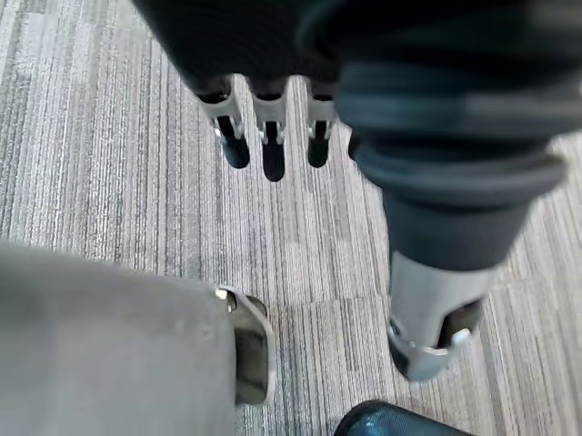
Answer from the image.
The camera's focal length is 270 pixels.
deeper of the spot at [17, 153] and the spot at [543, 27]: the spot at [17, 153]
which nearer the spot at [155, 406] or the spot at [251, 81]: the spot at [251, 81]
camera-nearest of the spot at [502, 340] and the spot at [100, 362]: the spot at [100, 362]
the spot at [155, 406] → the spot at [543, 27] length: 0.226 m
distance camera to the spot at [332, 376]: 0.455 m
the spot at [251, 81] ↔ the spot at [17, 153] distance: 0.445 m
